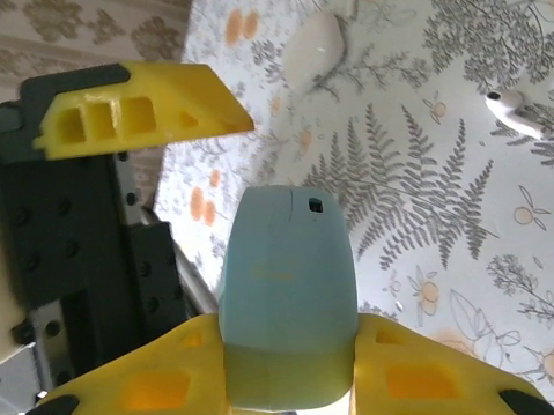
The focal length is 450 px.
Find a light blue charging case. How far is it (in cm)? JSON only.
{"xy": [286, 297], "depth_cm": 8.2}
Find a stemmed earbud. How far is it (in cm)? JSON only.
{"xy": [512, 112], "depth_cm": 20.8}
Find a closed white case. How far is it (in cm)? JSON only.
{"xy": [316, 52], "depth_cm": 32.2}
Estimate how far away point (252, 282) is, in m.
0.083
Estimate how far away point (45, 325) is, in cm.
16.5
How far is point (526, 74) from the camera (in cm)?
20.9
